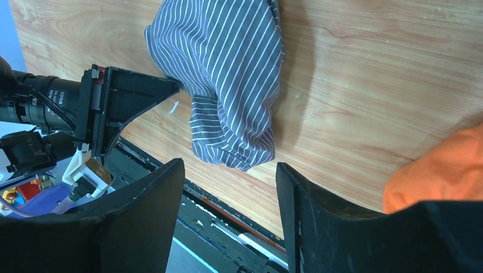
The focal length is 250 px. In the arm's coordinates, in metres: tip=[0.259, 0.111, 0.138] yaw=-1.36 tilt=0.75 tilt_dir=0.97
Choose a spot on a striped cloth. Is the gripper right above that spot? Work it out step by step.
Striped cloth: at (213, 38)
Spot straight below the gripper: (301, 115)
Gap right in the picture ≈ -0.055 m
Gap up in the picture ≈ 0.073 m
Picture right, in the arm's axes = (cos(yaw), sin(yaw)) = (cos(-1.36), sin(-1.36)) = (0.209, -0.978)
Picture up, in the arm's axes = (-sin(yaw), cos(yaw)) = (0.978, 0.209)
Move = gap right * picture right + gap up * picture up = -0.055 * (0.209, -0.978) + 0.073 * (0.978, 0.209) = (0.060, 0.069) m
New position = tip + move = (0.259, 0.111) + (0.060, 0.069) = (0.319, 0.180) m
Distance to move = sqrt(0.060^2 + 0.069^2) = 0.091 m
Lined up (within 0.02 m)? 0.091 >= 0.02, so no
